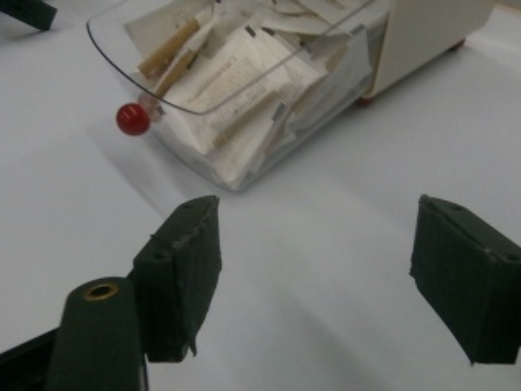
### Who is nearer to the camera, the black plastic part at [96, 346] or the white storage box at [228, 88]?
black plastic part

